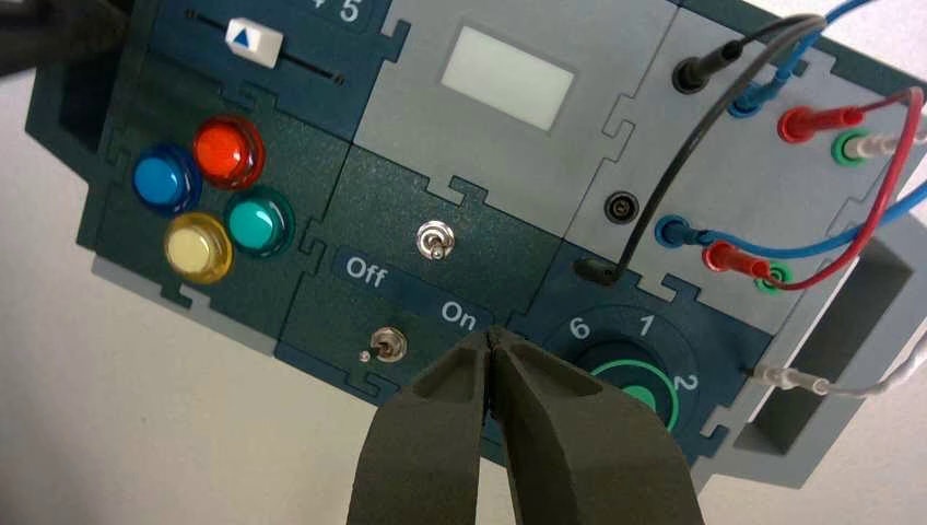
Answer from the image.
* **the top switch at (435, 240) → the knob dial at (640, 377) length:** 0.102 meters.
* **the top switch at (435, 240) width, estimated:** 0.017 meters.
